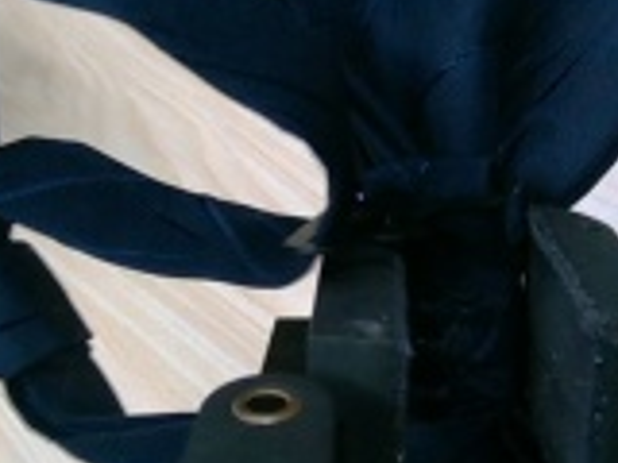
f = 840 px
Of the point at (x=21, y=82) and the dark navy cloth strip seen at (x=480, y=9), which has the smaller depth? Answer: The dark navy cloth strip seen at (x=480, y=9) is closer to the camera.
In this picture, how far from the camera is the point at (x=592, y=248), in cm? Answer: Looks like 9 cm.
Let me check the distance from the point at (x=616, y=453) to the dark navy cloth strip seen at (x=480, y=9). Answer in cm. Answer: 5 cm
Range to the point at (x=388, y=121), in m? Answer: That's 0.11 m.
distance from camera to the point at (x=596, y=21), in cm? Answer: Close to 10 cm.
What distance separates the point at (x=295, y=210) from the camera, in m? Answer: That's 0.31 m.
